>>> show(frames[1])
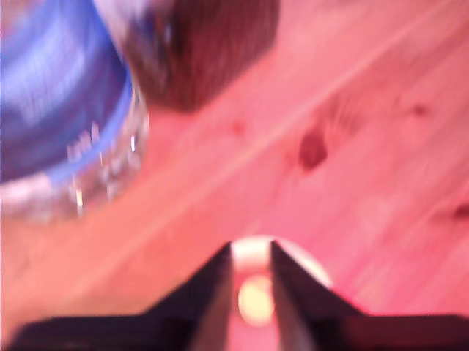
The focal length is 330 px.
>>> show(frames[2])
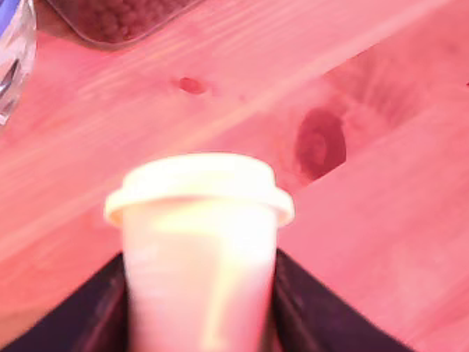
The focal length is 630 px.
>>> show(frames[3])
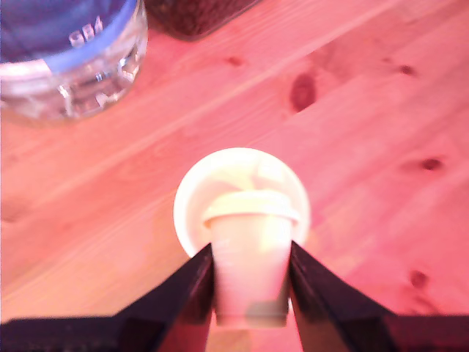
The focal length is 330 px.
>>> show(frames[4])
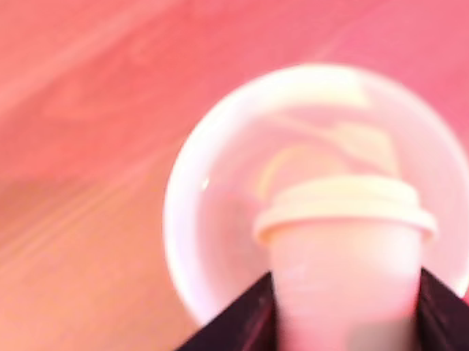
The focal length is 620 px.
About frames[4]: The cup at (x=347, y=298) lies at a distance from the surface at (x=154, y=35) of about 15.6 centimetres.
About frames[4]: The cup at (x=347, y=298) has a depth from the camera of 10.0 centimetres.
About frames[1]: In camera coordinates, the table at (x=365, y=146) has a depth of 29.5 centimetres.
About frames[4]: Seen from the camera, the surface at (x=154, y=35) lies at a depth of 23.1 centimetres.
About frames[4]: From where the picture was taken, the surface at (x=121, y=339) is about 22.0 centimetres away.
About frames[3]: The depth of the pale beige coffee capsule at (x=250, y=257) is 10.3 centimetres.
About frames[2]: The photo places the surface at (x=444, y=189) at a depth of 30.3 centimetres.
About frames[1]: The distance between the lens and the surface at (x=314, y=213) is 27.2 centimetres.
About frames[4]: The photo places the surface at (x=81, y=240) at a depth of 22.5 centimetres.
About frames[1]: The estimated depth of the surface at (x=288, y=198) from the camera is 27.8 centimetres.
